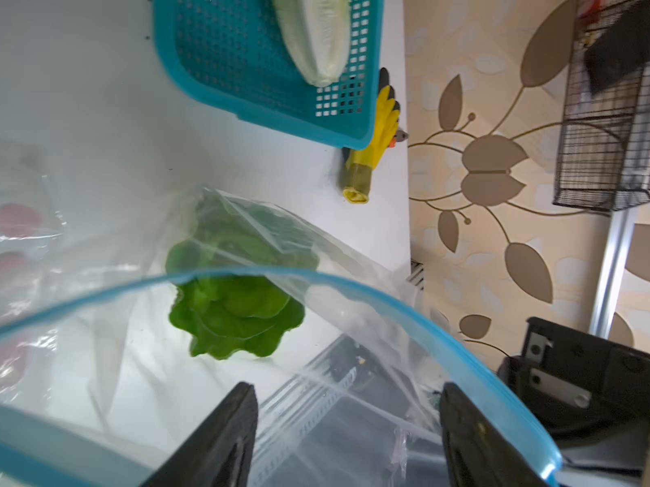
Q1. In which direction and by how much should the end effector translate sideways to align with the blue basket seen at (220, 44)? [centimetres]
A1. left by 15 cm

